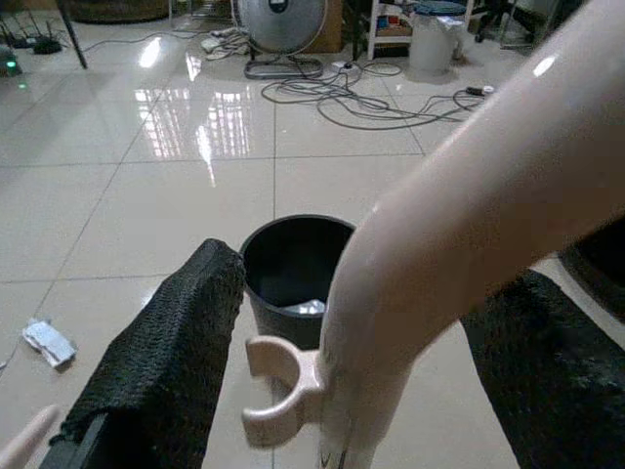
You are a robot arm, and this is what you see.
Does the spot at column 167, row 123 lie farther from the camera than the spot at column 84, row 302?
A) No B) Yes

B

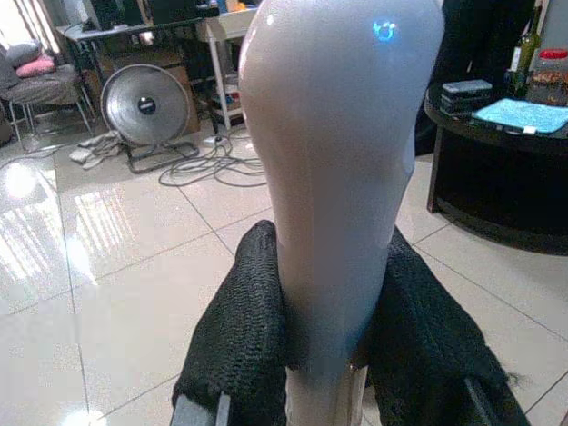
Does the spot at column 101, row 217 lie farther from the camera than the spot at column 27, row 291?
A) Yes B) No

A

